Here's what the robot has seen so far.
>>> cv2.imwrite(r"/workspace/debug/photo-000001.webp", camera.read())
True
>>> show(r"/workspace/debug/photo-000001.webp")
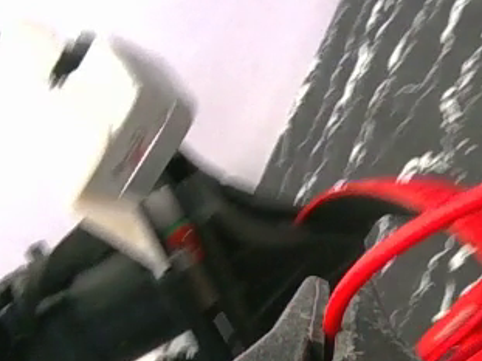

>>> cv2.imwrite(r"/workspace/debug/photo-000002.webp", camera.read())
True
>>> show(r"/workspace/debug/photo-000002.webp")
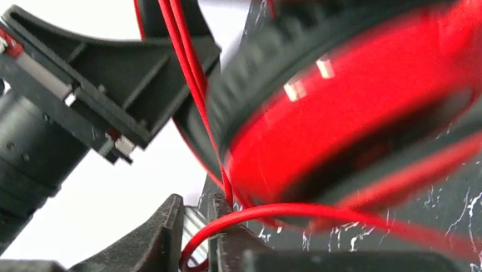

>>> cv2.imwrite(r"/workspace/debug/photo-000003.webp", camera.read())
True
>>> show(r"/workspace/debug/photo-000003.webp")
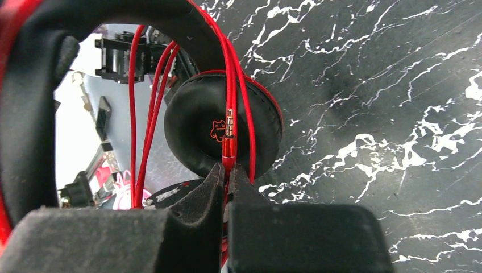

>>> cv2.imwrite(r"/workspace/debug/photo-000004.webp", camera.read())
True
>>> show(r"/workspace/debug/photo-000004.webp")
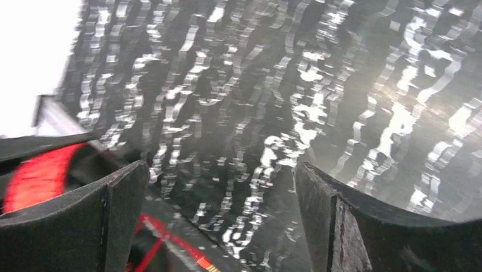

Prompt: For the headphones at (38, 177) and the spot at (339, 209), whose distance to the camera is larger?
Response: The headphones at (38, 177)

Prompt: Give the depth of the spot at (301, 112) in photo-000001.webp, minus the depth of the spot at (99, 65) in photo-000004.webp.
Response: 0.171 m

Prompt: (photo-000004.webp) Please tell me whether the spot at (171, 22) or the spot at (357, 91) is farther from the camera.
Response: The spot at (171, 22)

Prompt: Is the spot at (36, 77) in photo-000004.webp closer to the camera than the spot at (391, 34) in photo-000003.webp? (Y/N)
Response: N

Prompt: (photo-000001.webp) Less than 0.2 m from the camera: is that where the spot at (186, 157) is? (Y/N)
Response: N

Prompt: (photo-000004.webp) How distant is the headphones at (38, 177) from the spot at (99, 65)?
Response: 0.485 m

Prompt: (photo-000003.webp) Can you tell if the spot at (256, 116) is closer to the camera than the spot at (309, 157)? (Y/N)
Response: Y

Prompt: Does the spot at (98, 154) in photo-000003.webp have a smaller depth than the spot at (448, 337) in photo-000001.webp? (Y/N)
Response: N

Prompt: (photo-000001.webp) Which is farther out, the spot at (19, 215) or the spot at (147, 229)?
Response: The spot at (19, 215)

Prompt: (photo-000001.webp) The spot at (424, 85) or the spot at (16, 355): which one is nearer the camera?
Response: The spot at (16, 355)

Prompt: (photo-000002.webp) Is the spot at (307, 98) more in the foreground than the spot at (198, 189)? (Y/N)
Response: Y

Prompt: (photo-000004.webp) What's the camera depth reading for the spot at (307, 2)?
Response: 0.386 m

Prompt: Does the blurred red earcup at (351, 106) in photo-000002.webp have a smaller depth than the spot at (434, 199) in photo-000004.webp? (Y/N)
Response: Y

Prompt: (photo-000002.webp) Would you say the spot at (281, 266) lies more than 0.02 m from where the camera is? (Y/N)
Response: Y

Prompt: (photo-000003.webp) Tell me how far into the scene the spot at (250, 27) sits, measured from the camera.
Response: 0.382 m

